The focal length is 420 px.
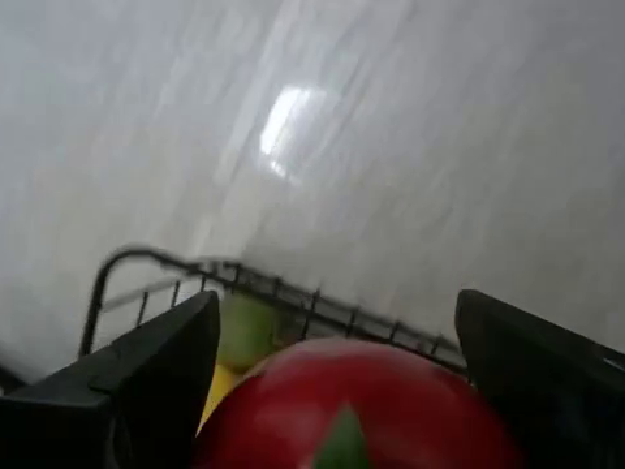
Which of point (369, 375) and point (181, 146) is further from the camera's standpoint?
point (181, 146)

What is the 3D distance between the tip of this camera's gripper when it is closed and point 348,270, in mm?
176

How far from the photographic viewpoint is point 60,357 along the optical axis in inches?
13.08

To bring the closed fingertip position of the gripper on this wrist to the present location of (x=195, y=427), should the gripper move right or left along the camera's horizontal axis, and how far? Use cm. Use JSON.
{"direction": "left", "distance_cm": 3.2}

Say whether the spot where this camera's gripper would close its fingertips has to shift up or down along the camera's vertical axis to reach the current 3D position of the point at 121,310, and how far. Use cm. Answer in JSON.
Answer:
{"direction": "down", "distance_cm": 3.8}

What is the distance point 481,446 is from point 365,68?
0.24m

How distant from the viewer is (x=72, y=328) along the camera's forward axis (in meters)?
0.33

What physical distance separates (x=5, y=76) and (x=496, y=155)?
351 millimetres

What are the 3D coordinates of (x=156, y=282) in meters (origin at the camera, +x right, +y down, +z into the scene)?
(-0.116, 0.035, 0.309)

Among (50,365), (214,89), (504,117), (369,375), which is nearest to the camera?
(369,375)

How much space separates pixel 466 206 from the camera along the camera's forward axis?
26.7 centimetres

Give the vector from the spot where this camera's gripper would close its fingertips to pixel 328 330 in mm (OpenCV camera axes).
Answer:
(4, 46, 179)

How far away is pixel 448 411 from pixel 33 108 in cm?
35.1

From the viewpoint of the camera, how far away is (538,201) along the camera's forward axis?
260 mm

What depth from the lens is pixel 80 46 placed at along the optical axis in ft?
0.96

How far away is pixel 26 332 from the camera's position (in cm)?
33.5

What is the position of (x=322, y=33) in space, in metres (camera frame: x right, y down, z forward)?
(0.006, -0.126, 0.265)

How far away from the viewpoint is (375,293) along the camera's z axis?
0.28 m

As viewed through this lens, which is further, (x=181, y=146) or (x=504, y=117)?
(x=181, y=146)

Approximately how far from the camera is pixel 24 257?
0.33 m

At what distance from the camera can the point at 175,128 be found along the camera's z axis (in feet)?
0.95

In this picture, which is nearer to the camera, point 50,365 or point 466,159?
point 466,159

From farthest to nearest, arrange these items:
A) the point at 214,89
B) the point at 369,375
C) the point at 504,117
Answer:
the point at 214,89
the point at 504,117
the point at 369,375

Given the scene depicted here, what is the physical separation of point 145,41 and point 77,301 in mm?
201

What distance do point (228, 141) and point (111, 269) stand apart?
5.16 inches

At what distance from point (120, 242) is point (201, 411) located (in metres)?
0.25

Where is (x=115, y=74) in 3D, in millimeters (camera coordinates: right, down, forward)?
(-139, -112, 291)
